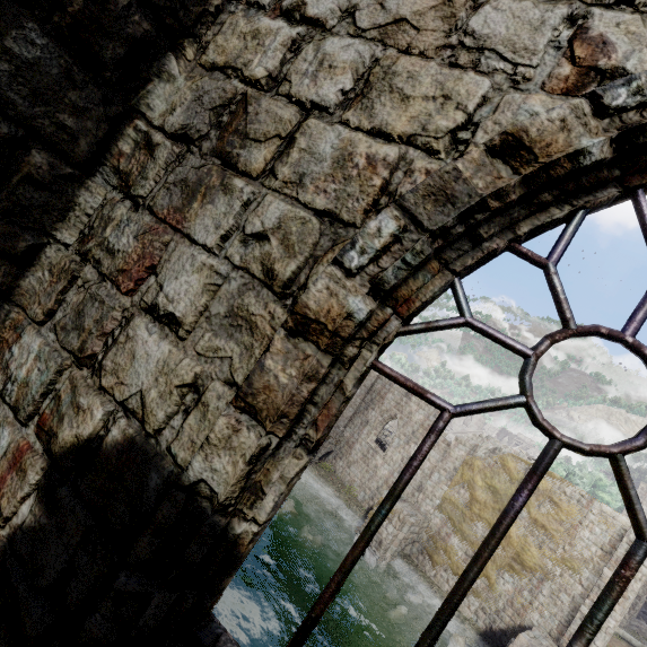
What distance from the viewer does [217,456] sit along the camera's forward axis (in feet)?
4.64

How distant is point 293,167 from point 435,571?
2712 cm

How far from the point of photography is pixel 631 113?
128cm

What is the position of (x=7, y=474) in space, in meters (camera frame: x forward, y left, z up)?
(1.78, 1.56, -0.75)

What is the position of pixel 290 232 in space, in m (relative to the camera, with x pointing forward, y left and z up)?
(1.61, 0.14, 0.40)

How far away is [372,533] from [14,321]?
2.17m

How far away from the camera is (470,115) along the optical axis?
1481mm

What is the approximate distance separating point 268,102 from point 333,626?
67.5 feet

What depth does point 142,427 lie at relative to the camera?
1607 mm

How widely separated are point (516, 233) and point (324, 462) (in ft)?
106

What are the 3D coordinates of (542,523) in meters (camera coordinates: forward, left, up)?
(19.94, -12.27, -11.22)

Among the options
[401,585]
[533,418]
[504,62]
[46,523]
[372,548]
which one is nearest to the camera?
[533,418]

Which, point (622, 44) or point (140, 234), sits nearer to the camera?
point (622, 44)

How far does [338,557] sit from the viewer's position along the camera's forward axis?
20874mm

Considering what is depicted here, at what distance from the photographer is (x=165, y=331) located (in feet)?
5.54

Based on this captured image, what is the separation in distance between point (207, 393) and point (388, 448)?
94.3 feet

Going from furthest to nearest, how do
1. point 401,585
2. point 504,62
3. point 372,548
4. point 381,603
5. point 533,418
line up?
point 372,548 > point 401,585 > point 381,603 > point 504,62 > point 533,418

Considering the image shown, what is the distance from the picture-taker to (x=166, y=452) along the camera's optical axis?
154 centimetres

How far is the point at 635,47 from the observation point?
1.35m

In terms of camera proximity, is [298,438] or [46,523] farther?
[46,523]

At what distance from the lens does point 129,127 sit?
6.62ft

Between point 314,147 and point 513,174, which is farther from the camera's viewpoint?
point 314,147

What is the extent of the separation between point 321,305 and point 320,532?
23.7 metres
